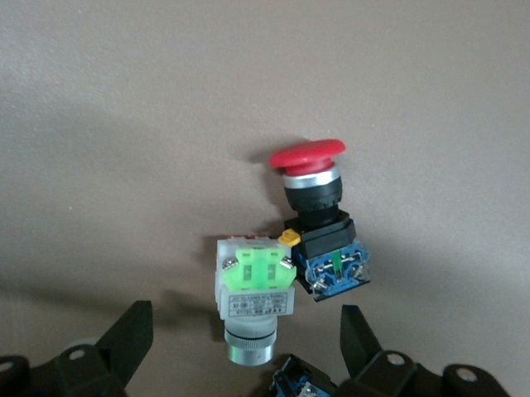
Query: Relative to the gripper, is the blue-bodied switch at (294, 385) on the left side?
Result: no
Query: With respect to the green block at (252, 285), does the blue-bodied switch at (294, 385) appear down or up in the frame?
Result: down
